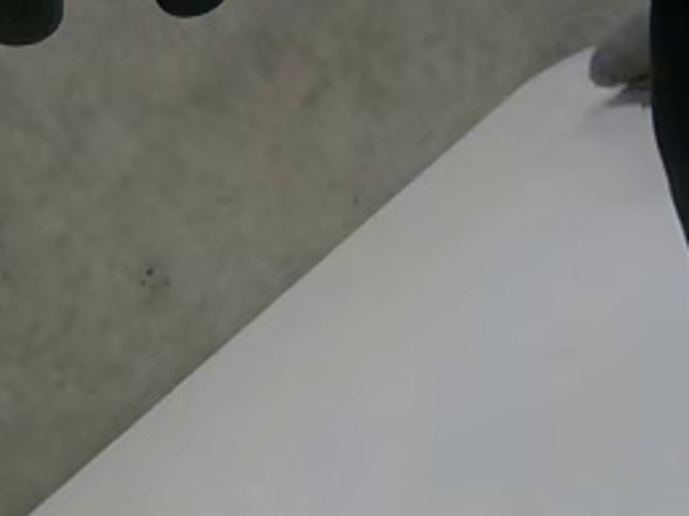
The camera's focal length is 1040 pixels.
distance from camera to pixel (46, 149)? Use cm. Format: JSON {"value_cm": 70.9}
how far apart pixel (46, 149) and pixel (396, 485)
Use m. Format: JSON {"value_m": 0.390}
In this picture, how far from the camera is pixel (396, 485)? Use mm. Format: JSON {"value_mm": 440}
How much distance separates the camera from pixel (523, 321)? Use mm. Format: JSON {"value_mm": 521}
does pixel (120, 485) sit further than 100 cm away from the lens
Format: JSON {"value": false}
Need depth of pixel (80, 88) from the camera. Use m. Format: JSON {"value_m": 0.728}
